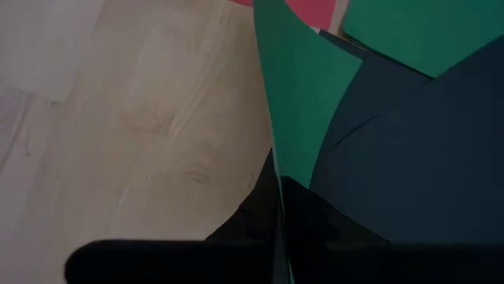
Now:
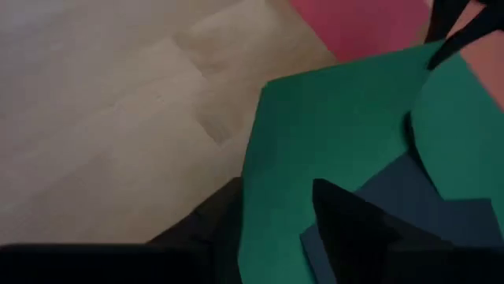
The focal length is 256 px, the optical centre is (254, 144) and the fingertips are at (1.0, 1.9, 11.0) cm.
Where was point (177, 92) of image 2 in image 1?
[153, 165]
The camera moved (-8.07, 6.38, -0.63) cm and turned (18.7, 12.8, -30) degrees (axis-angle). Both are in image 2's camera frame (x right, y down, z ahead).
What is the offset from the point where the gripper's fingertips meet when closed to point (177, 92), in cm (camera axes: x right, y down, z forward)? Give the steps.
In image 1: (153, 165)
Lens distortion: small
With the camera's turn undone = (153, 165) rotated by (-18.7, -12.8, 30) degrees = (54, 177)
Parallax in x = 54 - 177 = -123 px
Pixels from centre = 54 - 254 = -200 px
Depth = (focal length * move right - pixels from centre * move ahead) / parallax = (256 * (-8.07) - (-200) * (-0.63)) / (-123) = (-2065.92 - 126) / (-123) = -2191.92 / (-123) = 17.8 cm
Right of the camera = (x - centre x) * depth / focal length = (177 - 254) * 17.8 / 256 = -5.4 cm
Down from the camera = (y - centre y) * depth / focal length = (92 - 144) * 17.8 / 256 = -3.6 cm
Offset = (right, down, depth) - fingertips = (-5.4, -3.6, 17.8) - (1.0, 1.9, 11.0) = (-6.4, -5.5, 6.8) cm
Between the fingers? no
